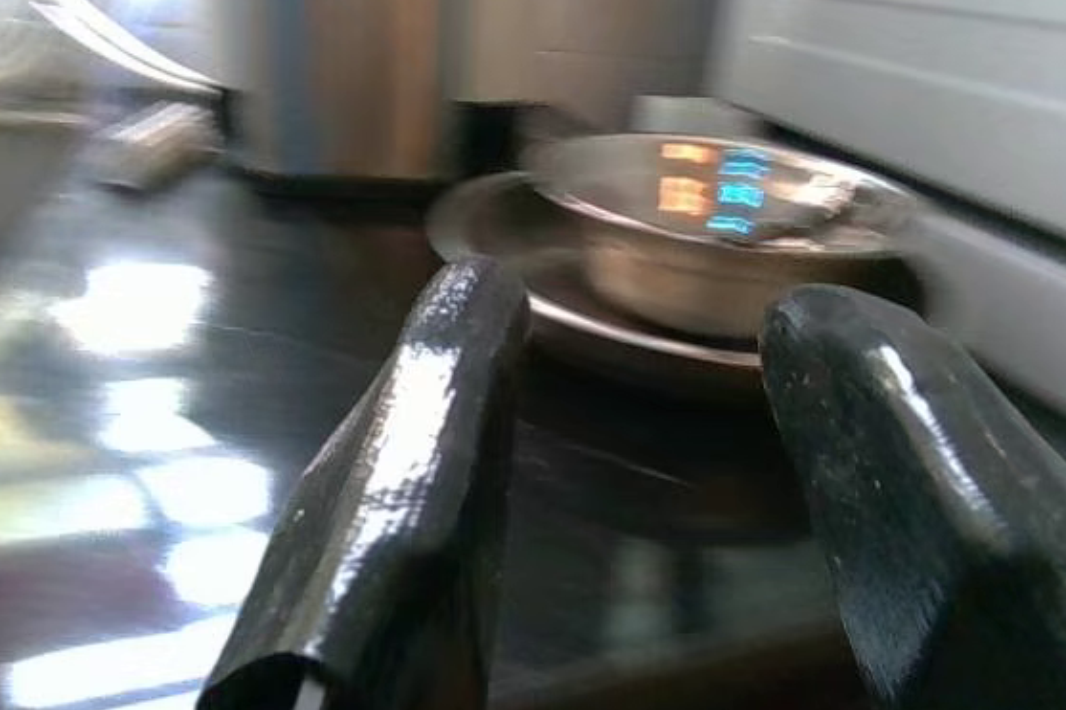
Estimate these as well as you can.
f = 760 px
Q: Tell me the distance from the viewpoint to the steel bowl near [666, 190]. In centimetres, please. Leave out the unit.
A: 33.4
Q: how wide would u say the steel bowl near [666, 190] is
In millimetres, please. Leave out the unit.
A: 113
